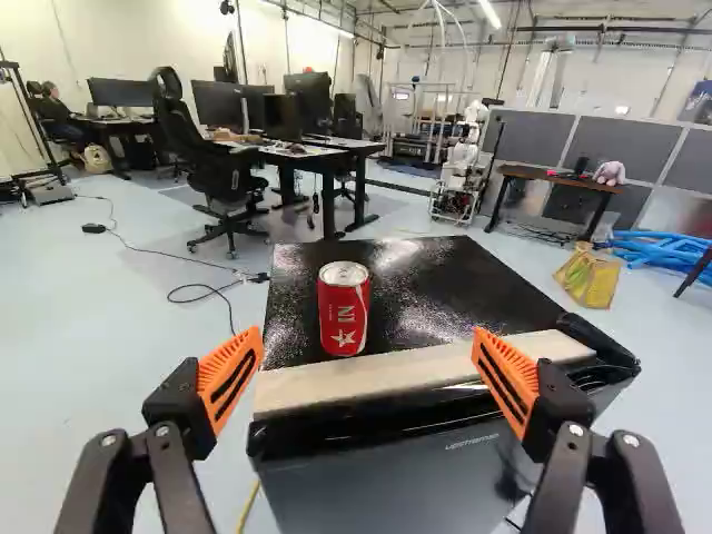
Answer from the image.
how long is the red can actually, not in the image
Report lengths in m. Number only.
0.12

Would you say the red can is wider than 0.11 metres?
No.

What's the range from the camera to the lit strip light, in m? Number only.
5.24

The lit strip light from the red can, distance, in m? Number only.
7.77

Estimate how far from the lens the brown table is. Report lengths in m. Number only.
2.55

